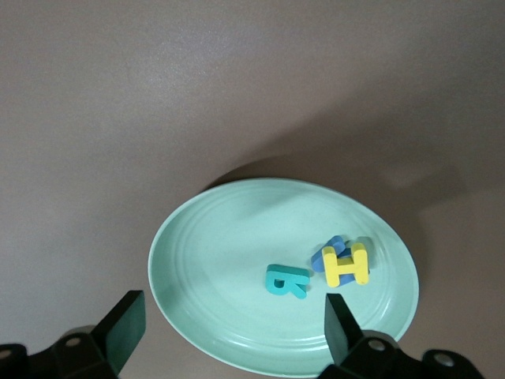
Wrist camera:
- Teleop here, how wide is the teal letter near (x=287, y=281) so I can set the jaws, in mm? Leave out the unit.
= 33
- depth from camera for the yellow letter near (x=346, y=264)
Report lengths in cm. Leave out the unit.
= 21.2
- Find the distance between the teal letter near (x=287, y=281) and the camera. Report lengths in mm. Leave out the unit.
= 237
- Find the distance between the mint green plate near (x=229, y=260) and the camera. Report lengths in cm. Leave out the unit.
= 24.9
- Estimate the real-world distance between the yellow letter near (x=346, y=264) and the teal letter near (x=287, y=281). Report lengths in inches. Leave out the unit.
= 1.9
